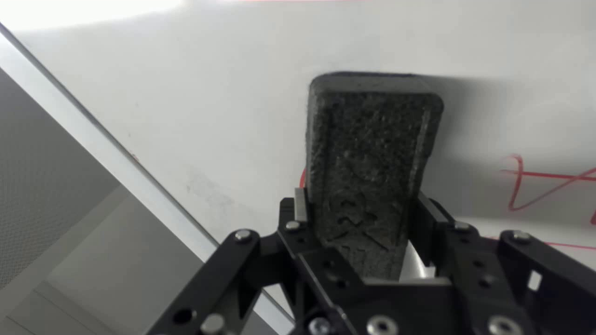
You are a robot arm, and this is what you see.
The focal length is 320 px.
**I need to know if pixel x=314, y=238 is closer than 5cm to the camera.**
no

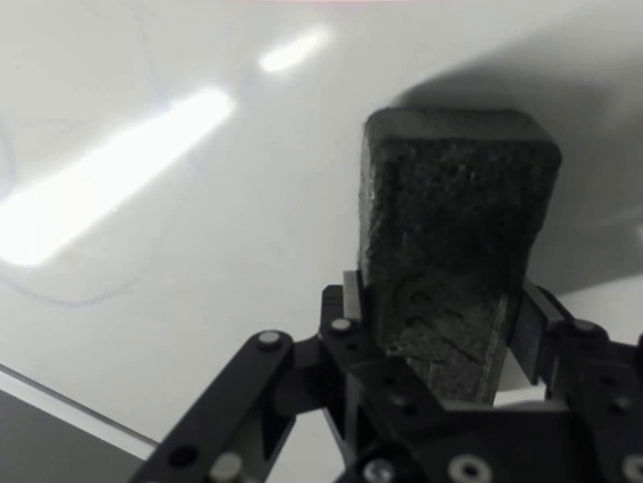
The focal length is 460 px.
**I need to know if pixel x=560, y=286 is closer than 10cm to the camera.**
no

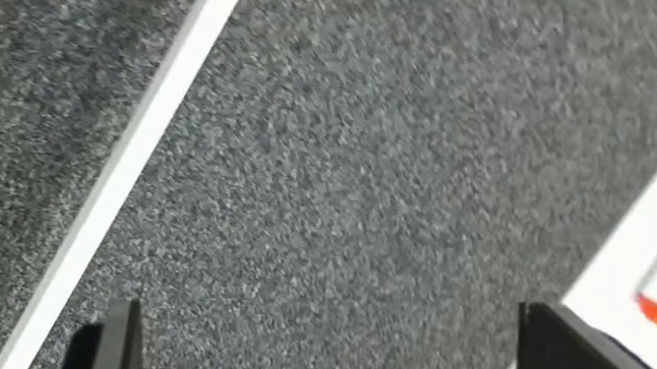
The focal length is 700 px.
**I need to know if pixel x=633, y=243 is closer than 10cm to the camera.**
no

